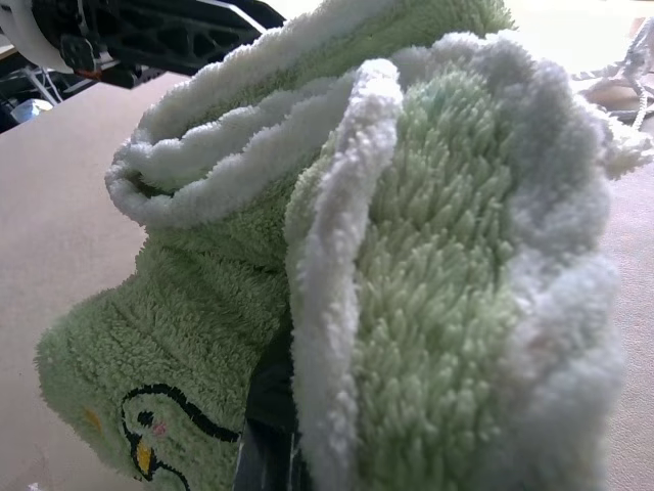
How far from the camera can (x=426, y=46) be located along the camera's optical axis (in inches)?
2.93

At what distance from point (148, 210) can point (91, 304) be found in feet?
0.10

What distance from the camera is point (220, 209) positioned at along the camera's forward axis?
0.267ft

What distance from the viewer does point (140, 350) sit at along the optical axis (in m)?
0.09

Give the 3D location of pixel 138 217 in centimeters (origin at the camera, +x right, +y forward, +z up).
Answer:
(-4.2, 8.9, 0.7)

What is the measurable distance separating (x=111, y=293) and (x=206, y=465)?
0.153ft

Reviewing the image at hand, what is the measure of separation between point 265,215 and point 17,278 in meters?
0.25

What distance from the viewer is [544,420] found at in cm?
4.4

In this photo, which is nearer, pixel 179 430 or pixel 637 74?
pixel 179 430

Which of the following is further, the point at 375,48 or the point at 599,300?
the point at 375,48

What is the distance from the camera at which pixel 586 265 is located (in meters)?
0.05

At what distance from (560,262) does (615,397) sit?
0.053 feet

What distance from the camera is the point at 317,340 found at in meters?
0.05

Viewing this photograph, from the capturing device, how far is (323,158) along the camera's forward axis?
0.06 m

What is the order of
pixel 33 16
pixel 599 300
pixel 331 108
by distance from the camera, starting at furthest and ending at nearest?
pixel 33 16
pixel 331 108
pixel 599 300

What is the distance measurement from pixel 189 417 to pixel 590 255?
0.257 ft

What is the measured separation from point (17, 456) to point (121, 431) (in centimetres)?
11.0

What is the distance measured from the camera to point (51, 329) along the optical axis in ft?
0.32

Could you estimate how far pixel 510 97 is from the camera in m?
0.06

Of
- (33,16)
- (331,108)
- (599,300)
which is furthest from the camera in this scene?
(33,16)

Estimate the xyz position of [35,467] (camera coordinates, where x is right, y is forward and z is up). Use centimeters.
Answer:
(-10.8, 14.9, -8.2)

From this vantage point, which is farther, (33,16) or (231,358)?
(33,16)

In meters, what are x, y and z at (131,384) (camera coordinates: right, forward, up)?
(-0.042, 0.087, -0.030)
